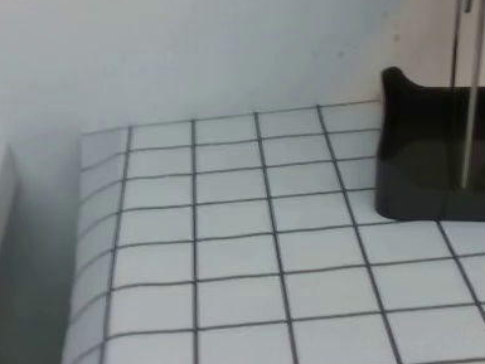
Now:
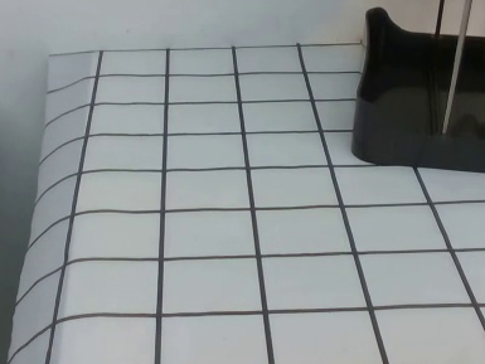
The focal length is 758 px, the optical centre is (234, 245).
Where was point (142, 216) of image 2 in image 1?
[176, 287]
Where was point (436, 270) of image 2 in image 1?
[464, 324]
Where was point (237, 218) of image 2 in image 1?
[267, 284]
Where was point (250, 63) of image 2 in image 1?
[272, 128]
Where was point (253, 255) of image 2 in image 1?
[284, 319]
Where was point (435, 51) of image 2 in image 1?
[450, 103]
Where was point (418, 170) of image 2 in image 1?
[441, 224]
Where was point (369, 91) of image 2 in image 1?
[389, 147]
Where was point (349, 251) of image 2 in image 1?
[377, 310]
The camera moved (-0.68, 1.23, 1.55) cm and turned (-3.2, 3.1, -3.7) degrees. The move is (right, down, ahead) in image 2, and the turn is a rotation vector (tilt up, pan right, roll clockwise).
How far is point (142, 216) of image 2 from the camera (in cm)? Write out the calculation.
In image 1: (176, 287)
Lens distortion: small
Corrected for the turn = (176, 287) rotated by (3.2, -3.1, 3.7) degrees = (133, 240)
Disparity in y = 240 - 216 = 24 px
Pixels from centre = 240 - 245 = -5 px
Depth = (focal length × move down - pixels from centre × move ahead) / disparity = (758 × 1.23 - (-5) × 1.55) / 24 = (932.34 - (-7.75)) / 24 = 940.09 / 24 = 39.2 cm
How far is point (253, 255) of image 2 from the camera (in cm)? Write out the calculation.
In image 1: (284, 319)
Lens distortion: small
Corrected for the turn = (284, 319) rotated by (3.2, -3.1, 3.7) degrees = (239, 278)
Disparity in y = 278 - 255 = 23 px
Pixels from centre = 278 - 245 = 33 px
Depth = (focal length × move down - pixels from centre × move ahead) / disparity = (758 × 1.23 - 33 × 1.55) / 23 = (932.34 - 51.15) / 23 = 881.19 / 23 = 38.3 cm
